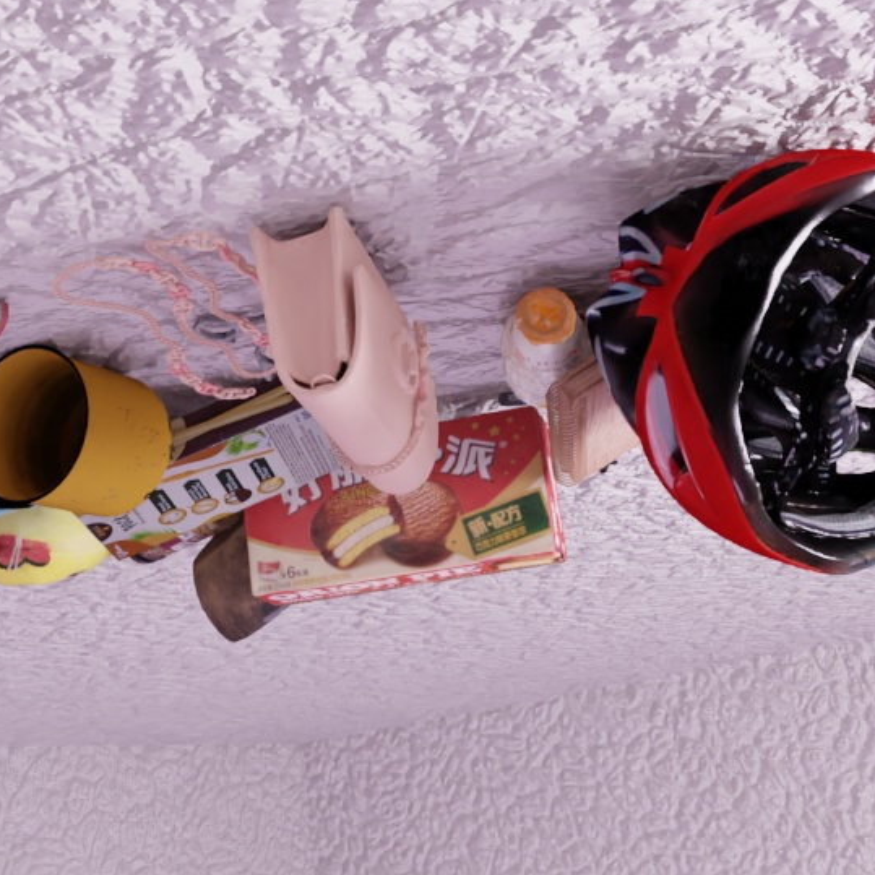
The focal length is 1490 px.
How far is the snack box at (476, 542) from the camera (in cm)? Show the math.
Opposite edges: (245, 534), (554, 481)
Real size ≈ 23.8 cm
Size in the image = √((554 - 245)² + (534 - 481)²) = 314 px
Depth = focal length × real size / size in the image = 1490 × 23.8 / 314 = 112.9 cm
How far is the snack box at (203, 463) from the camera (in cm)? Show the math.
Opposite edges: (84, 525), (315, 425)
Real size ≈ 17.9 cm
Size in the image = √((315 - 84)² + (525 - 425)²) = 252 px
Depth = focal length × real size / size in the image = 1490 × 17.9 / 252 = 105.8 cm
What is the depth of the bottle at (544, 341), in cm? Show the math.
Opposite edges: (573, 302), (507, 384)
Real size ≈ 6.6 cm
Size in the image = √((573 - 507)² + (384 - 302)²) = 105 px
Depth = focal length × real size / size in the image = 1490 × 6.6 / 105 = 93.7 cm
